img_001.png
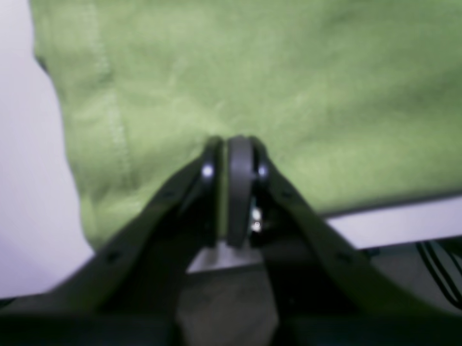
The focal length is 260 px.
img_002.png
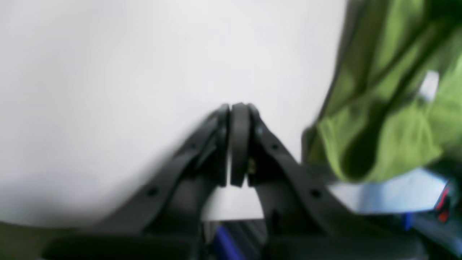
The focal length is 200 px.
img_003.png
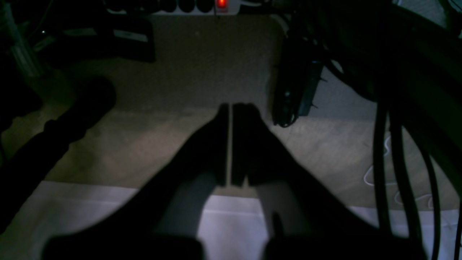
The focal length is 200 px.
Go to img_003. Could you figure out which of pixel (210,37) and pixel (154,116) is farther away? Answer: Pixel (154,116).
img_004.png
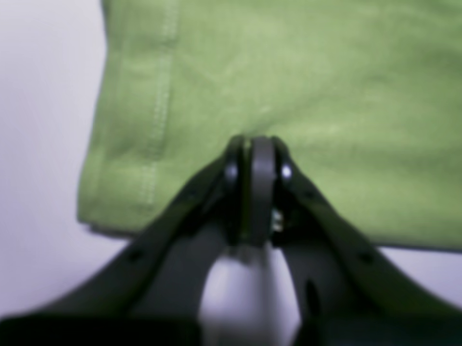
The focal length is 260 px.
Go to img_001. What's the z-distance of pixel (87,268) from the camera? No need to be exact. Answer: 6cm.
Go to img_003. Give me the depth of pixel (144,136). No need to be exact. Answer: 73cm.
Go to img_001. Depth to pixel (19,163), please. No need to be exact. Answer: 10cm.
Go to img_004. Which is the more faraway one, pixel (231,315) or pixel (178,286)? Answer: Pixel (231,315).
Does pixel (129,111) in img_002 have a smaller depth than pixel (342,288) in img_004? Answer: No.
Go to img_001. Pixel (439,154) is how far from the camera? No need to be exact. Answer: 11cm.
